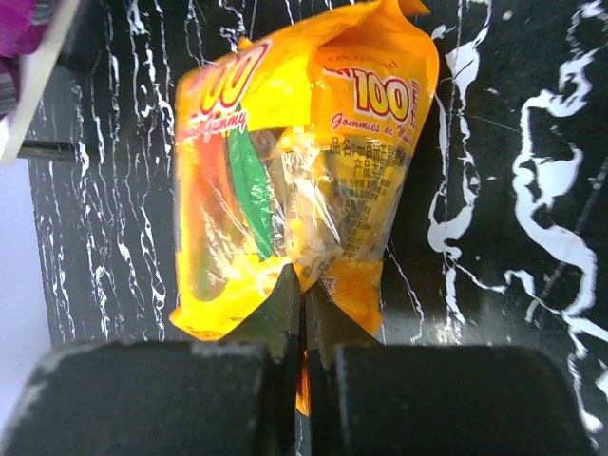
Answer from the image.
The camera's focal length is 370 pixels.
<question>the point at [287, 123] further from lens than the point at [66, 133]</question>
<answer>No</answer>
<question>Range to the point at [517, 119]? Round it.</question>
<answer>15 centimetres.</answer>
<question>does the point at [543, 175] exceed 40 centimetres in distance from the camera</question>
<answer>No</answer>
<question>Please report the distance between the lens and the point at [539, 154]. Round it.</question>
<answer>Estimated at 15 centimetres.</answer>
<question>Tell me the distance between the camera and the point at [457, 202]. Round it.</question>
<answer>Estimated at 17 centimetres.</answer>
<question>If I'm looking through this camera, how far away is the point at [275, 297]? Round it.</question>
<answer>Around 11 centimetres.</answer>
